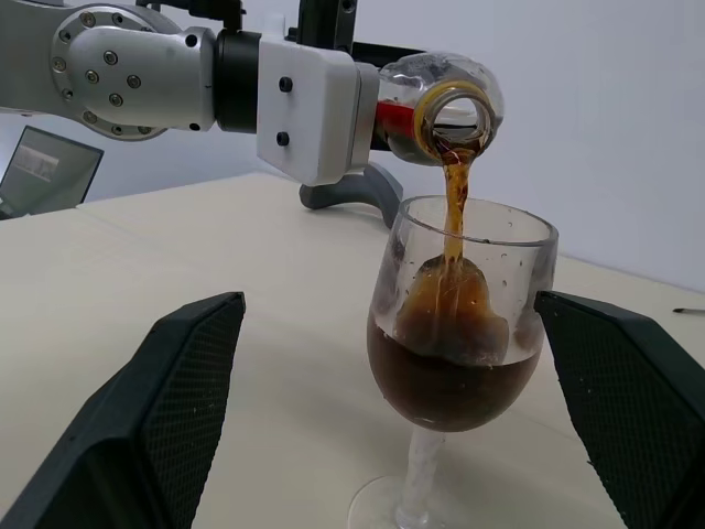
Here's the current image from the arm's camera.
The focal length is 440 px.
closest to cam between the spot at (321, 200) and the spot at (397, 381)?
[A] the spot at (397, 381)
[B] the spot at (321, 200)
A
Distance of the spot at (389, 354) relative to the dark brown drink at (454, 211)?
[A] 0.094 m
[B] 0.039 m
[C] 0.061 m
C
The dark brown drink at (454, 211) — depth?
[A] 0.043 m
[B] 0.085 m
[C] 0.022 m
[D] 0.166 m
D
For the spot at (496, 111) and the spot at (633, 348), whose distance to the camera is larger?
[A] the spot at (496, 111)
[B] the spot at (633, 348)
A
The spot at (389, 354) is how far from the camera?
[A] 0.170 m
[B] 0.345 m
A
i need the depth for the spot at (606, 434)
[A] 0.041 m
[B] 0.144 m
[C] 0.076 m
C
Find the depth of the spot at (489, 126).
[A] 0.259 m
[B] 0.161 m
B
